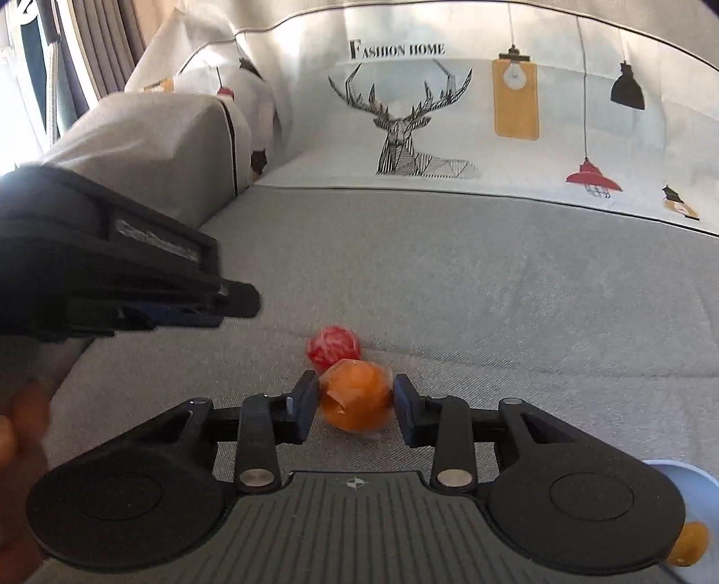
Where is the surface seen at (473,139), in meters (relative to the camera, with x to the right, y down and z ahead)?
(0.149, -0.207, 0.375)

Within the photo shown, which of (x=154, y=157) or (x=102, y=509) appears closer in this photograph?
(x=102, y=509)

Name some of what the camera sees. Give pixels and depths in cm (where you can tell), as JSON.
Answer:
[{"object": "pale blue bowl", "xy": [683, 483]}, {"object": "grey sofa seat", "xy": [494, 288], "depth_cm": 23.6}]

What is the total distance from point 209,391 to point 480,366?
175 millimetres

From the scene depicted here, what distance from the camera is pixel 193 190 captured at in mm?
299

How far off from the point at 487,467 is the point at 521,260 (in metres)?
0.177

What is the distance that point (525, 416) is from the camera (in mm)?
80

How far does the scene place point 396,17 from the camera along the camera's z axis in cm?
32.0

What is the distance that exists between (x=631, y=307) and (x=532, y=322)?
0.306 ft

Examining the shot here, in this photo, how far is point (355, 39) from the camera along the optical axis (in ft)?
1.147

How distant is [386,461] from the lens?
6.41 inches

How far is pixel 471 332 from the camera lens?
21.3 centimetres

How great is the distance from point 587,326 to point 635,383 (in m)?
0.056

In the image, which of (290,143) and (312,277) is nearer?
(312,277)

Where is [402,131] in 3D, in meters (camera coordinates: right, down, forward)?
(0.060, -0.218, 0.392)

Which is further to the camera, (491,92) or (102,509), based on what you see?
(491,92)

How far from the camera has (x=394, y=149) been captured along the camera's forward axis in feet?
1.288

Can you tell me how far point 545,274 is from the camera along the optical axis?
23.6 cm
